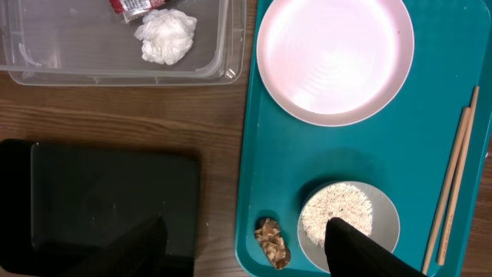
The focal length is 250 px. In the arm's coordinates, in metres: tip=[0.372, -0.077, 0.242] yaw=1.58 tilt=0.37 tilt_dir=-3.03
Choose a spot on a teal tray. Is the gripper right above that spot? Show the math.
Teal tray: at (388, 152)
Spot straight below the gripper: (252, 148)
Offset right in the picture ≈ 0.180 m
Offset up in the picture ≈ -0.003 m
Picture right, in the arm's axes = (cos(yaw), sin(yaw)) = (cos(1.58), sin(1.58)) = (-0.009, 1.000)
Picture up, in the arm's axes = (-sin(yaw), cos(yaw)) = (-1.000, -0.009)
Move = offset right × picture right + offset up × picture up = 0.180 × (-0.009, 1.000) + (-0.003) × (-1.000, -0.009) = (0.001, 0.180) m
New position = tip + move = (0.372, -0.077) + (0.001, 0.180) = (0.373, 0.103) m
Length of the move = √(0.001² + 0.180²) = 0.180 m
Lined up (within 0.02 m)? 0.180 ≥ 0.02, so no
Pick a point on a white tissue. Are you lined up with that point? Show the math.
White tissue: at (166, 31)
Spot straight below the gripper: (252, 148)
Offset right in the picture ≈ -0.104 m
Offset up in the picture ≈ 0.142 m
Picture right, in the arm's axes = (cos(yaw), sin(yaw)) = (cos(1.58), sin(1.58)) = (-0.009, 1.000)
Picture up, in the arm's axes = (-sin(yaw), cos(yaw)) = (-1.000, -0.009)
Move = offset right × picture right + offset up × picture up = -0.104 × (-0.009, 1.000) + 0.142 × (-1.000, -0.009) = (-0.141, -0.105) m
New position = tip + move = (0.372, -0.077) + (-0.141, -0.105) = (0.231, -0.182) m
Length of the move = √((-0.141)² + (-0.105)²) = 0.176 m
Lined up (within 0.02 m)? 0.176 ≥ 0.02, so no
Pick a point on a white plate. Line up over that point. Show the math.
White plate: at (335, 45)
Spot straight below the gripper: (252, 148)
Offset right in the picture ≈ 0.103 m
Offset up in the picture ≈ 0.134 m
Picture right, in the arm's axes = (cos(yaw), sin(yaw)) = (cos(1.58), sin(1.58)) = (-0.009, 1.000)
Picture up, in the arm's axes = (-sin(yaw), cos(yaw)) = (-1.000, -0.009)
Move = offset right × picture right + offset up × picture up = 0.103 × (-0.009, 1.000) + 0.134 × (-1.000, -0.009) = (-0.135, 0.102) m
New position = tip + move = (0.372, -0.077) + (-0.135, 0.102) = (0.237, 0.025) m
Length of the move = √((-0.135)² + 0.102²) = 0.169 m
Lined up before the move (within 0.02 m)? 0.169 ≥ 0.02, so no
